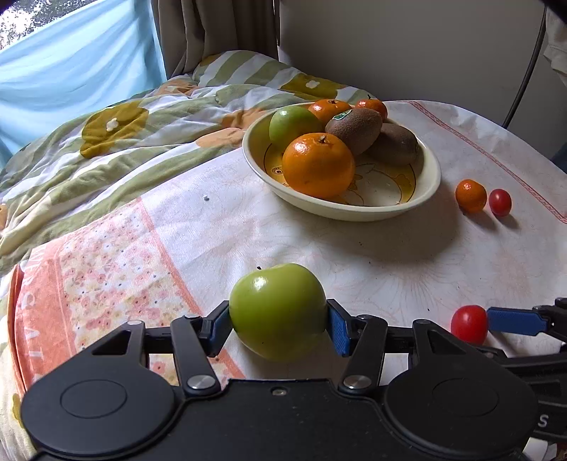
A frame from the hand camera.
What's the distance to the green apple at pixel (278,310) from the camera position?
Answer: 4.6 inches
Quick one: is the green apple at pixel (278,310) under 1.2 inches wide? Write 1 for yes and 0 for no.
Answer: 0
